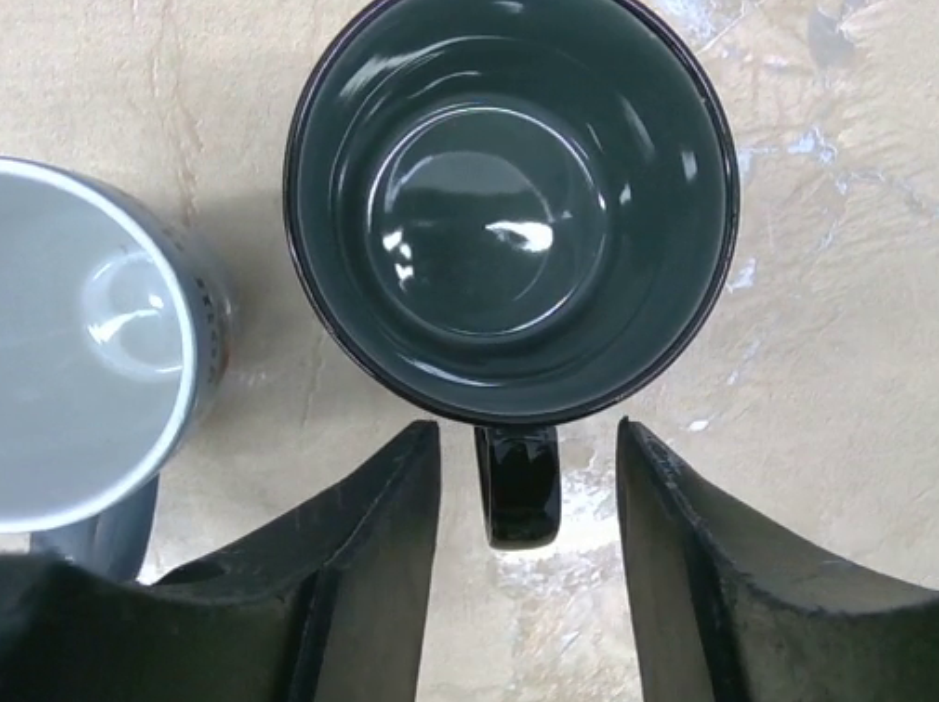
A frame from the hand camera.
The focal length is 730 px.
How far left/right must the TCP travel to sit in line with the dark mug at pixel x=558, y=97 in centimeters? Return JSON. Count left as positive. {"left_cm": -0.7}
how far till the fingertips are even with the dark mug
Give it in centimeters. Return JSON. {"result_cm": 7.0}
